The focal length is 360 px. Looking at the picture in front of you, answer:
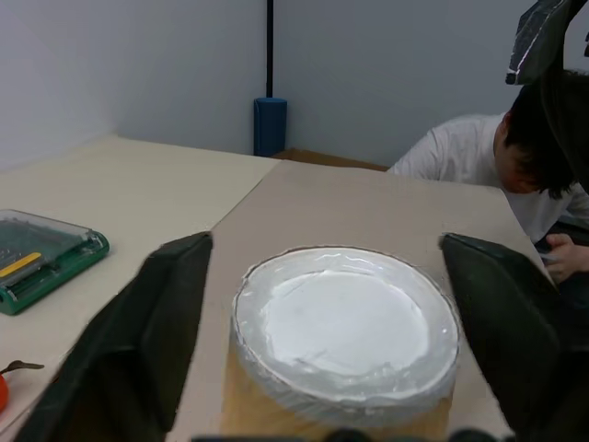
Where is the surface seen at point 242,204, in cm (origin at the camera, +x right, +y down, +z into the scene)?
(-7.7, -2.4, 54.2)

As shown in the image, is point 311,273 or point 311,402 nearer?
point 311,402

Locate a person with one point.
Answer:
(515, 166)

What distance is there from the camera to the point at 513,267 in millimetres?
72

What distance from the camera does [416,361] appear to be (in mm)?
70

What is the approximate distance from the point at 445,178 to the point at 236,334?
0.888 meters

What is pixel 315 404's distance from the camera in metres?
0.062

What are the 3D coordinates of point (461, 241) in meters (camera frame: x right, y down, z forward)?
(0.041, 0.005, 0.089)

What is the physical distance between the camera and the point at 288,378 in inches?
2.51

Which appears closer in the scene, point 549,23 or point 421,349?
point 421,349

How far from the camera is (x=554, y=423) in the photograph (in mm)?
62

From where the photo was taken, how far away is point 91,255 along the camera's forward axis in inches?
15.22

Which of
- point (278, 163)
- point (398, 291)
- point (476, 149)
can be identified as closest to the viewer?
point (398, 291)

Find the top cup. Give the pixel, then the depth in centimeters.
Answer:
[346,327], 7.7 centimeters

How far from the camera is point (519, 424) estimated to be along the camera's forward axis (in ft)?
0.217

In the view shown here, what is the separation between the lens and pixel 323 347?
0.072m

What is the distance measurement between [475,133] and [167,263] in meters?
0.932
